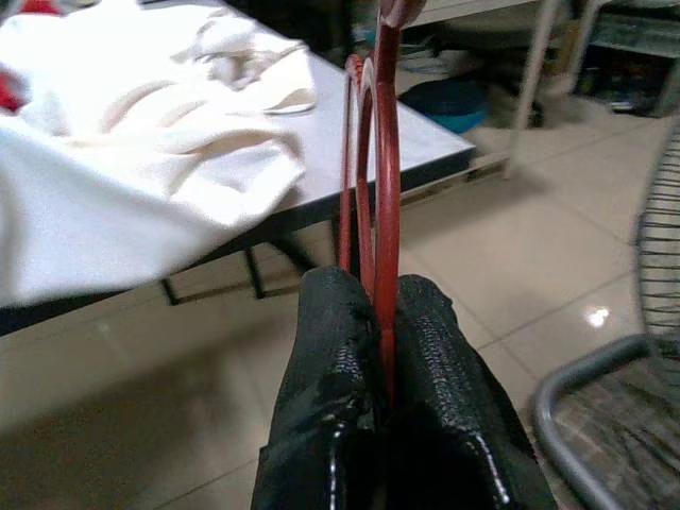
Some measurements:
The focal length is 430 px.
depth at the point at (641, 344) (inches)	19.1
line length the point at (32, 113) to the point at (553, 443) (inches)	18.9
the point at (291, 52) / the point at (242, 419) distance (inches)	28.2
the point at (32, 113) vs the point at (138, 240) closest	point at (138, 240)
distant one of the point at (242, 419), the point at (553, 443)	point at (242, 419)
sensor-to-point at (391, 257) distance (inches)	2.7
